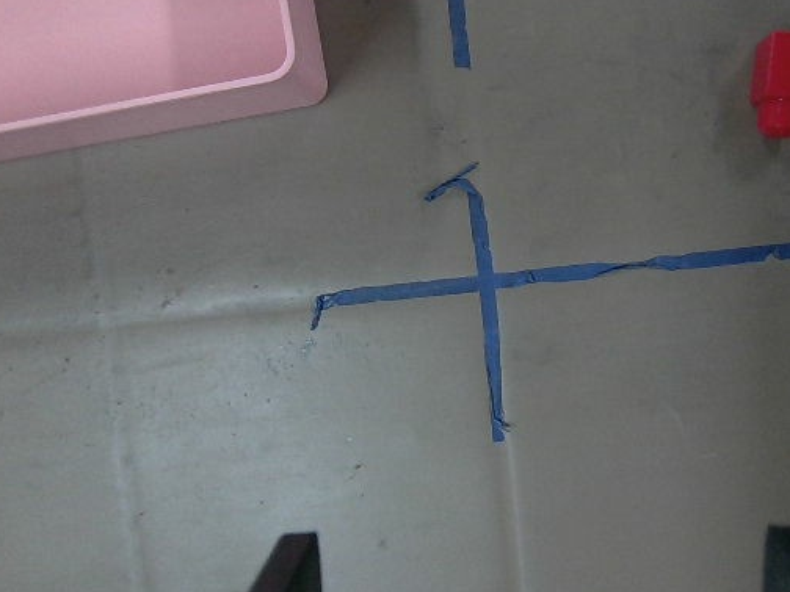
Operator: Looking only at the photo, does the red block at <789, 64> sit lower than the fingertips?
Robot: No.
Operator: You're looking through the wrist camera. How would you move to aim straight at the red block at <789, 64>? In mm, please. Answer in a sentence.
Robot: Jog 160 mm right and 153 mm up.
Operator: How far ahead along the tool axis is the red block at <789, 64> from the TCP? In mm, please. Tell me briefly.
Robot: Estimated 273 mm.
